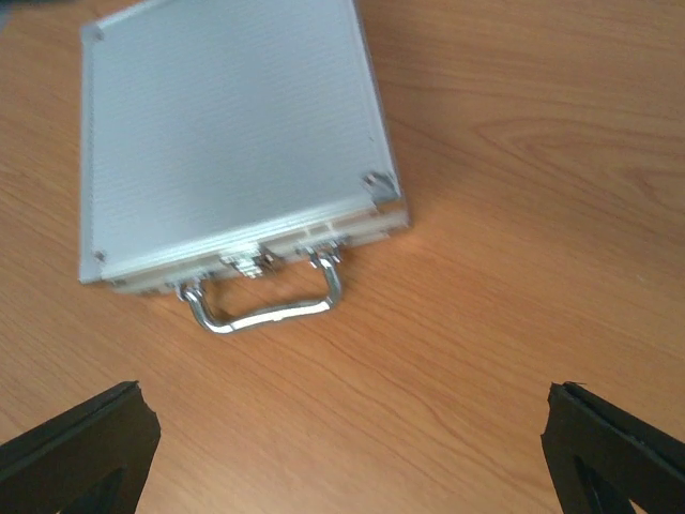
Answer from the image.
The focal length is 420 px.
- the case at column 226, row 140 depth: 25.5 centimetres.
- point column 105, row 214 depth value: 26.5 centimetres.
- point column 47, row 254 ↔ the case at column 226, row 140 distance: 21.4 centimetres.
- point column 201, row 466 z-depth: 27.5 centimetres.
- depth to point column 256, row 412: 27.5 centimetres.
- d(point column 521, row 151, point column 105, row 214): 27.2 centimetres.
